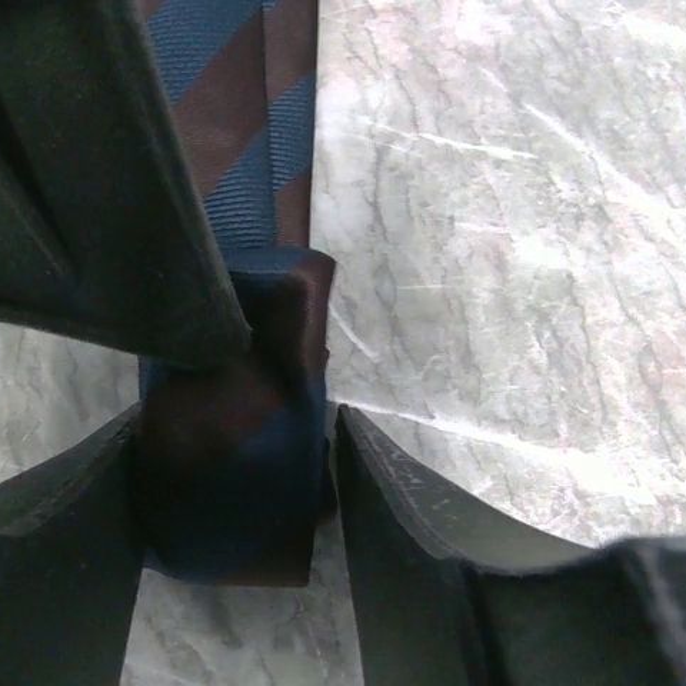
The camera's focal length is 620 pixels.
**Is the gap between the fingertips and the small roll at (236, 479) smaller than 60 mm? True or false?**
True.

